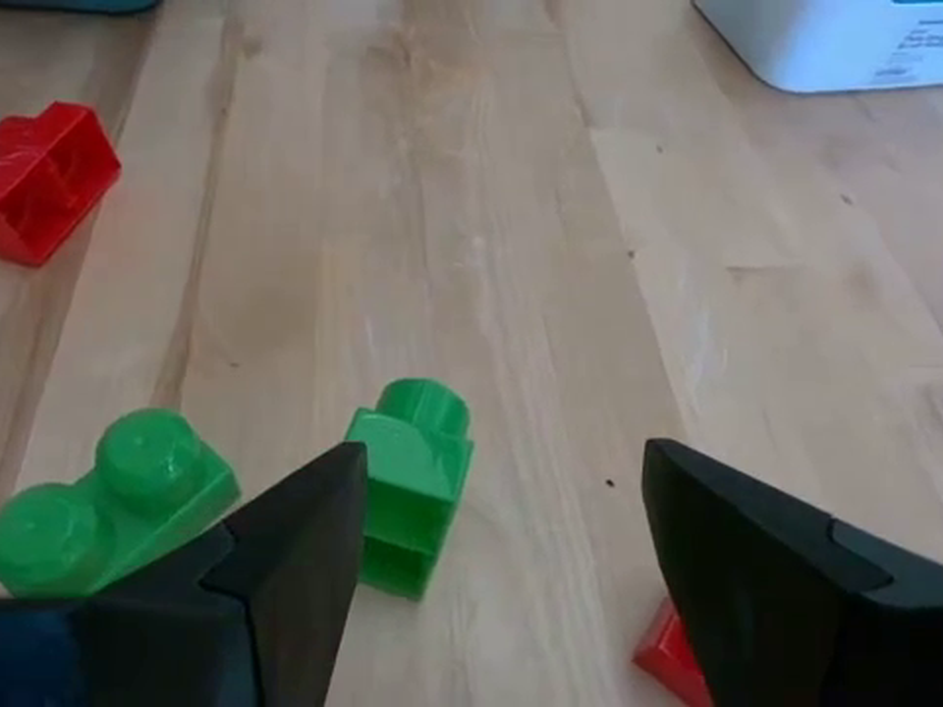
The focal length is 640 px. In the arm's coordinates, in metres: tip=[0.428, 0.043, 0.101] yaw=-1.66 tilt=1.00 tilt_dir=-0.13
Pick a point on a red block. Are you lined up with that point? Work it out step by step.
Red block: at (16, 199)
Spot straight below the gripper: (453, 626)
Gap right in the image ≈ -0.164 m
Gap up in the image ≈ 0.135 m
Image right, in the arm's axes = (cos(yaw), sin(yaw)) = (cos(-1.66), sin(-1.66)) = (-0.089, -0.996)
Image up, in the arm's axes = (-sin(yaw), cos(yaw)) = (0.996, -0.089)
Move = gap right × image right + gap up × image up = -0.164 × (-0.089, -0.996) + 0.135 × (0.996, -0.089) = (0.149, 0.151) m
Goal = tip + move = (0.428, 0.043) + (0.149, 0.151) = (0.577, 0.194) m
Distance to move = √(0.149² + 0.151²) = 0.212 m
Lined up (within 0.02 m)? 0.212 ≥ 0.02, so no
